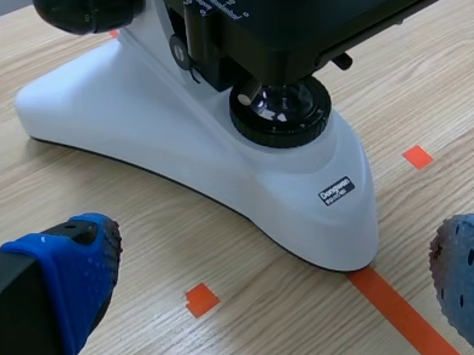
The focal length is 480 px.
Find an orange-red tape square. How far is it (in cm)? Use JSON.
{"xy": [200, 300], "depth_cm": 32.0}
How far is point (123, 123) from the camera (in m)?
0.336
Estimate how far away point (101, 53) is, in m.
0.359
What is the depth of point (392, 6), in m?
0.194
